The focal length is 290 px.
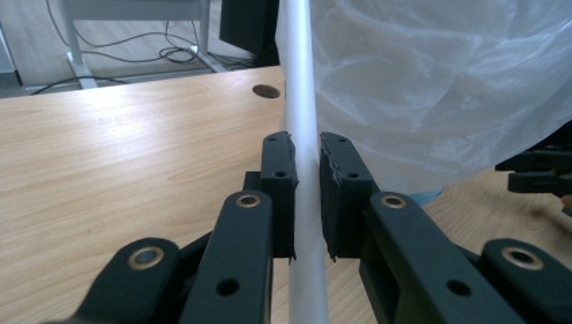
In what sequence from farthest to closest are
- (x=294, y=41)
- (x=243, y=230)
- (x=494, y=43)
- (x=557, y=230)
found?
(x=557, y=230) > (x=494, y=43) > (x=294, y=41) > (x=243, y=230)

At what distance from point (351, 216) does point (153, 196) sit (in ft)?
0.822

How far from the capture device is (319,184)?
0.107m

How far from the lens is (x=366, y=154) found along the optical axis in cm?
21.6

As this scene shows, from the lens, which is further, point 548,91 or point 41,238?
point 41,238

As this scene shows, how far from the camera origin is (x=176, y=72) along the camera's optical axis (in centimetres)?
175.2

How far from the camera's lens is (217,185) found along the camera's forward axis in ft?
1.032

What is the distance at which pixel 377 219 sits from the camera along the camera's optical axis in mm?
72

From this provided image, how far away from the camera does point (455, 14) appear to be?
15.9 centimetres

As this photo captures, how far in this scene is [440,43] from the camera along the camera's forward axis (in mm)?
165

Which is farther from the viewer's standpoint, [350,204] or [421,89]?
[421,89]

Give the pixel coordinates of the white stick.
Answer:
(301, 127)

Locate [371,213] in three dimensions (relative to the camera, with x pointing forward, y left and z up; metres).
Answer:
(0.075, -0.022, -0.013)

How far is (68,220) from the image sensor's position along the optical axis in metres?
0.247

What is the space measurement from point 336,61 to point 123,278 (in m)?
0.187

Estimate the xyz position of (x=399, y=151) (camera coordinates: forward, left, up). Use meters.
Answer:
(0.210, -0.082, 0.007)

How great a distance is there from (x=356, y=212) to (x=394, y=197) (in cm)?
1.1

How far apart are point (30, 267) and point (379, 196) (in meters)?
0.261
